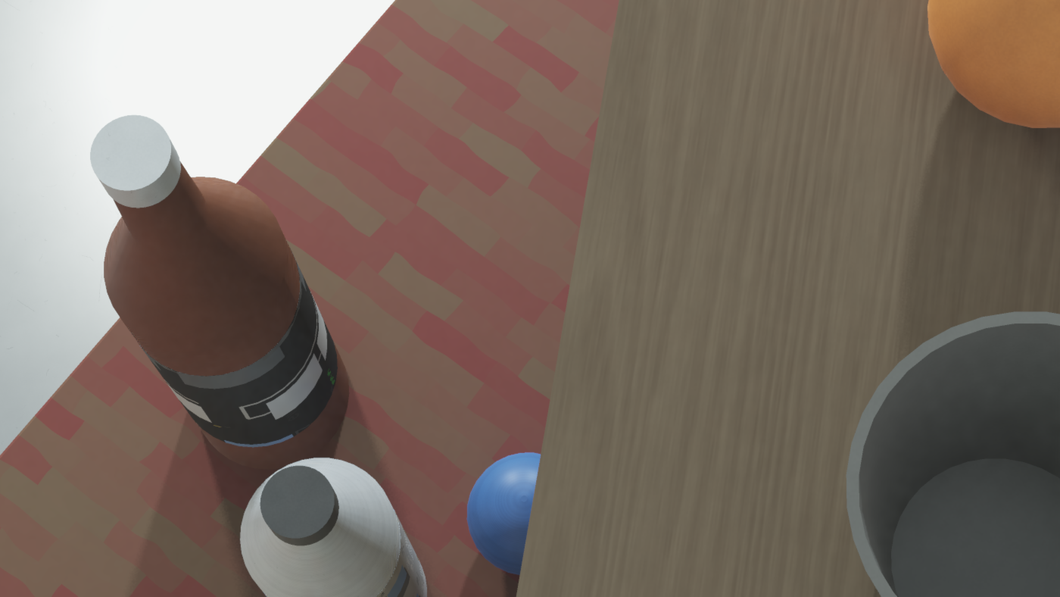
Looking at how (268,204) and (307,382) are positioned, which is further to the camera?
(268,204)

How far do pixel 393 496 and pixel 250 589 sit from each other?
3.16 inches

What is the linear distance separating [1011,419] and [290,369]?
18.15 inches

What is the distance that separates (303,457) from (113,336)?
0.117 m

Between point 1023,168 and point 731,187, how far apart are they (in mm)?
83

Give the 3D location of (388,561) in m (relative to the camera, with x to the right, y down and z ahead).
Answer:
(-0.059, 0.110, 0.966)

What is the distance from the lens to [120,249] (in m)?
0.918

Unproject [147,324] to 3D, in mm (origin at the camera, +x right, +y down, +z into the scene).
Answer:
(-155, 11, 932)

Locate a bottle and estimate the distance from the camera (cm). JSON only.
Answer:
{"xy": [327, 536], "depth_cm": 93.6}

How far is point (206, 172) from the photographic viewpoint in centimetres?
184.2

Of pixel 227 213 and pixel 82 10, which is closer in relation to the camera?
pixel 227 213

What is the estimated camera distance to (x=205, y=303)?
0.918 meters

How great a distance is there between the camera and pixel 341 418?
3.654 ft

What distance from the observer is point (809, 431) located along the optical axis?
0.637m

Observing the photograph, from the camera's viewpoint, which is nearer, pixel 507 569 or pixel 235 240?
pixel 235 240

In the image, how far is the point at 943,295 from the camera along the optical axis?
0.648 meters

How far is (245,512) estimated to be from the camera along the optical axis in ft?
3.201

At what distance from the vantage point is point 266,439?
41.88 inches
